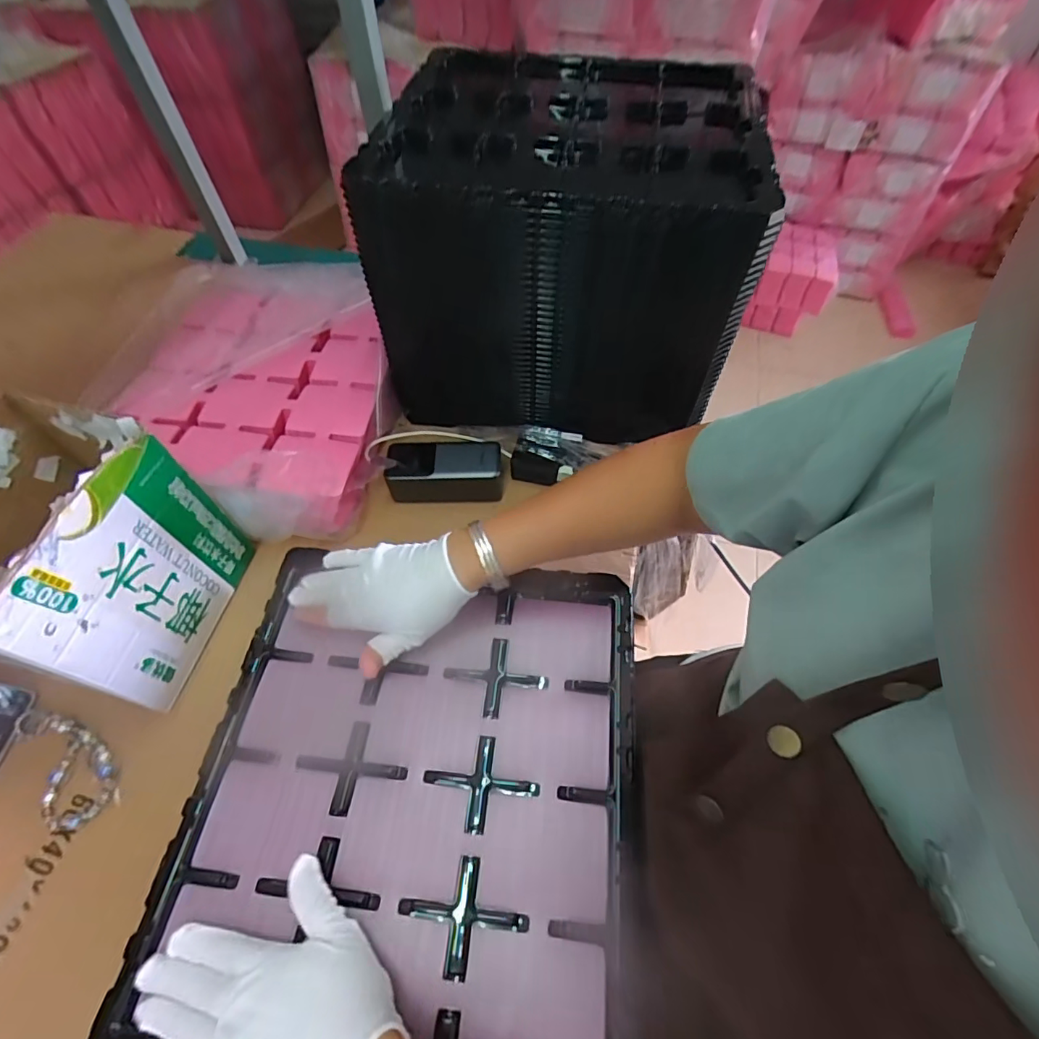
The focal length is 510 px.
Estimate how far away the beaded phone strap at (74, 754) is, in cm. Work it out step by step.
Opposite edges: (38, 709), (74, 833)
True span: about 11.4 cm
Span in the image = sqrt((74 - 38)^2 + (833 - 709)^2) = 129 px
Distance from the camera = focal length * true span / span in the image = 510 * 11.4 / 129 = 45.1 cm
